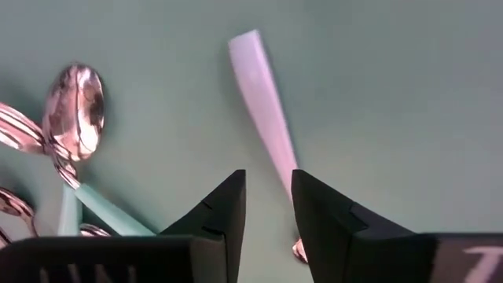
**Question:** A vertical line starts at the photo's centre and slides sideways. To reach a side edge without ever crossing the pale handle at pixel 118,219, which way should it slide, right or left?
**Answer:** Right

**Question:** Counting pixel columns from the left edge, does the silver spoon at pixel 74,116 come after the middle column?
**Answer:** No

